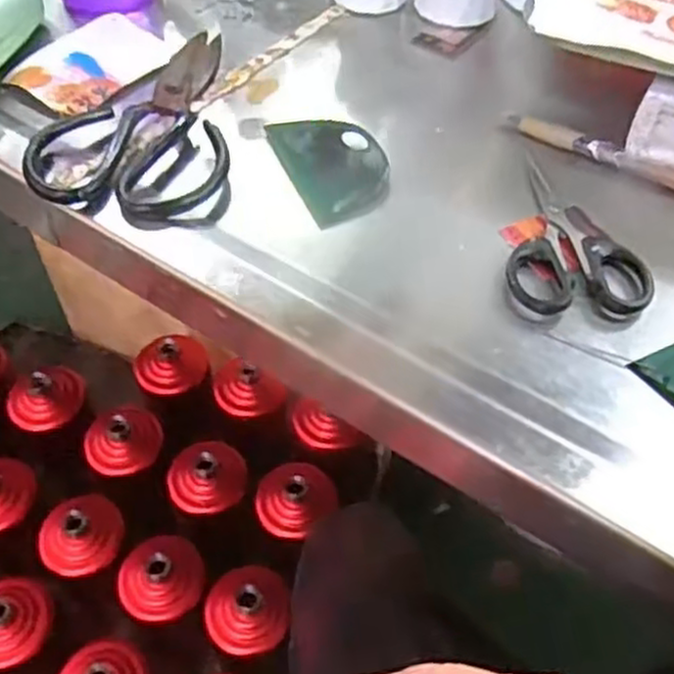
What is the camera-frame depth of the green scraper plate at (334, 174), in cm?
44.5
